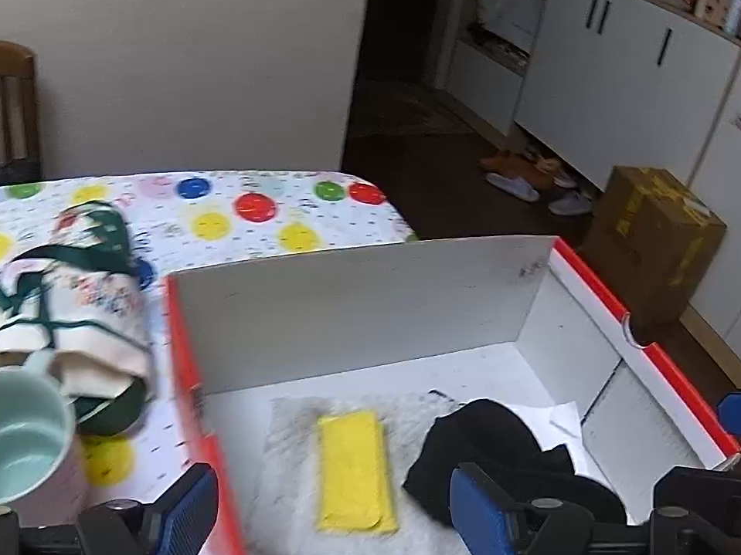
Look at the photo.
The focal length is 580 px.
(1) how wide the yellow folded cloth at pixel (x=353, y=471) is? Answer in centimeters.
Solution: The yellow folded cloth at pixel (x=353, y=471): about 4.2 cm.
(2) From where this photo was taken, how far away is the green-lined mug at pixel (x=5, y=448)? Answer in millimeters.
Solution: It's roughly 302 mm from the lens.
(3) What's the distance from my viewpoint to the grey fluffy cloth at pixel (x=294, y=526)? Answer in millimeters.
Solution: 309 mm from the camera.
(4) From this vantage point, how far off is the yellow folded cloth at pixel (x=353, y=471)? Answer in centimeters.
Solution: Its depth is about 32.8 cm.
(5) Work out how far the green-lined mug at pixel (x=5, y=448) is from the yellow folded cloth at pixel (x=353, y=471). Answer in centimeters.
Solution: 20.9 cm
